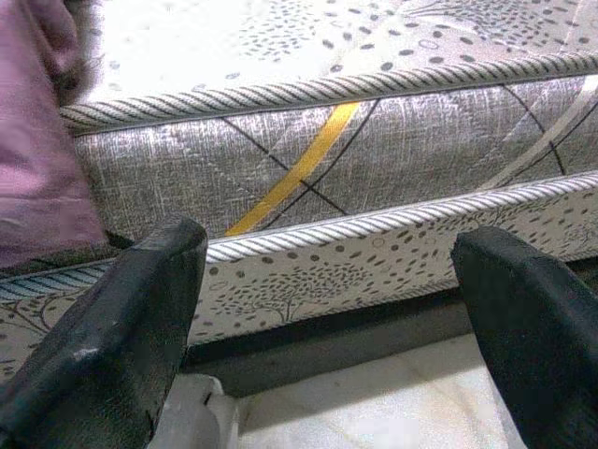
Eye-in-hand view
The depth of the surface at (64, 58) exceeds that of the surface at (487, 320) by 0.073 m.
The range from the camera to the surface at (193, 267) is 0.088 m.
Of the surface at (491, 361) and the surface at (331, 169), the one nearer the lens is the surface at (491, 361).
